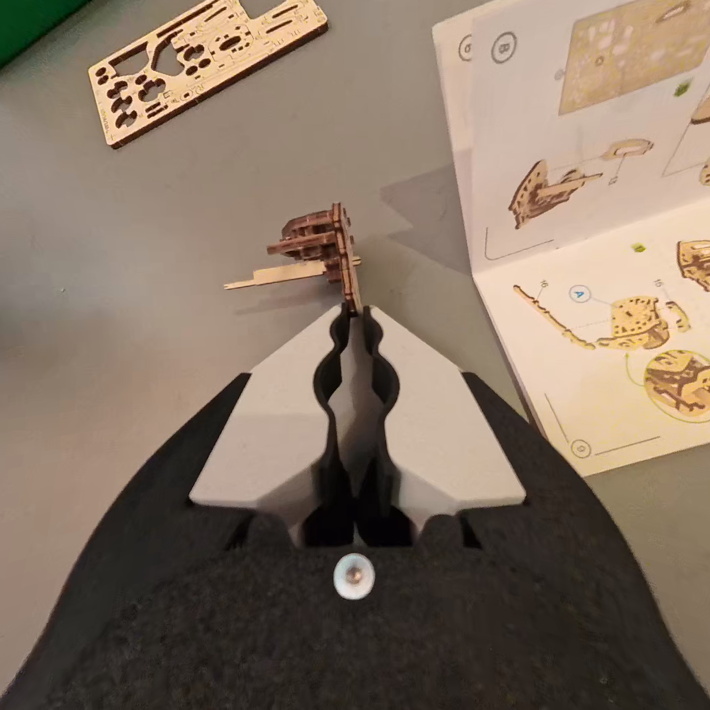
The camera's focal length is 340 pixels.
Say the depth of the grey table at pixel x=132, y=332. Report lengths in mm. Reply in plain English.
The grey table at pixel x=132, y=332 sits about 184 mm away.
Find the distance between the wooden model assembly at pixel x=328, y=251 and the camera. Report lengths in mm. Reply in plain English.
141 mm.
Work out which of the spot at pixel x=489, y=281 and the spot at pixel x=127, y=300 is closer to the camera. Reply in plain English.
The spot at pixel x=489, y=281.
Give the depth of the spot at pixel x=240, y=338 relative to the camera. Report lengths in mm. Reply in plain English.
Looks like 170 mm.
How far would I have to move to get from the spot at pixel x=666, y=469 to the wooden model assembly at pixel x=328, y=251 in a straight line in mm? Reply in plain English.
Around 150 mm.
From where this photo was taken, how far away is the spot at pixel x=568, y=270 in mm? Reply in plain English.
Somewhere near 141 mm.
